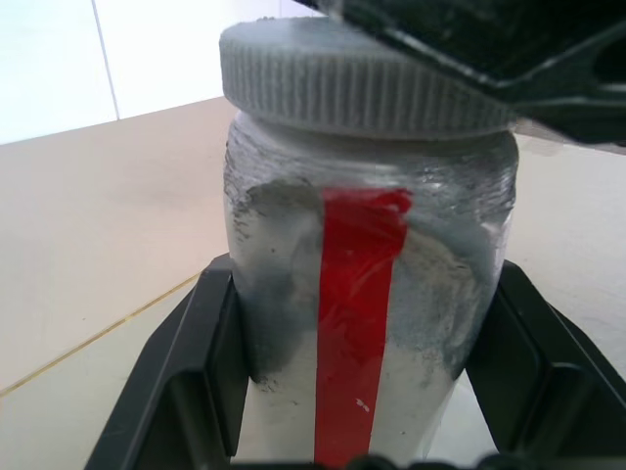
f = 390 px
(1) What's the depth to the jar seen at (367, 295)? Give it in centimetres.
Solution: 6.0 cm
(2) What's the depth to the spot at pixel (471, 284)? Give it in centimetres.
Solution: 6.2 cm
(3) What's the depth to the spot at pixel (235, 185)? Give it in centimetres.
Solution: 6.2 cm
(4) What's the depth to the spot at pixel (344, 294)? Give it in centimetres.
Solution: 6.0 cm
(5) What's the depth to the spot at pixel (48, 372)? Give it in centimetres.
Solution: 21.1 cm
